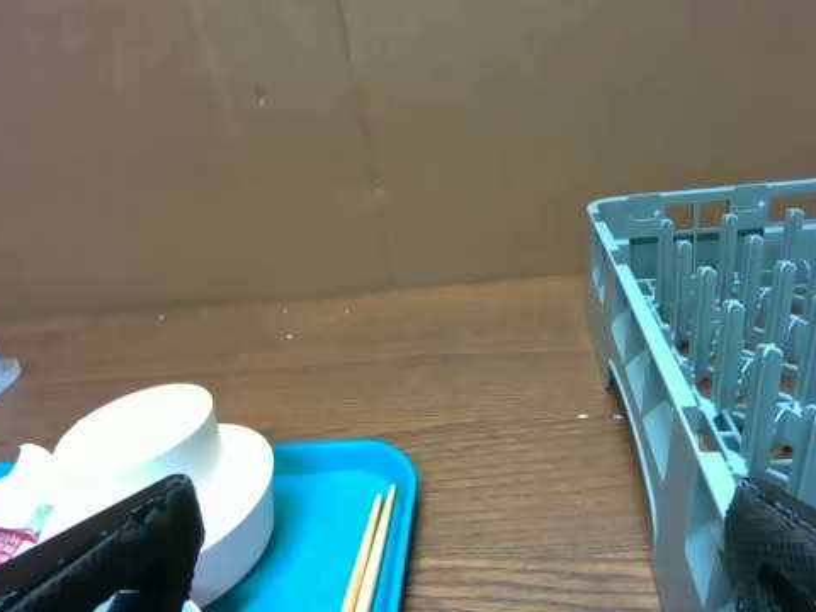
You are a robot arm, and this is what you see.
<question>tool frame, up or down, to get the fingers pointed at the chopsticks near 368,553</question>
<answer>Down.</answer>
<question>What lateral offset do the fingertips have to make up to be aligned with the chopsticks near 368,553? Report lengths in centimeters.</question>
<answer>5 cm to the left.</answer>
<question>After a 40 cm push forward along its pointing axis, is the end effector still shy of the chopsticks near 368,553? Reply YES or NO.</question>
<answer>NO.</answer>
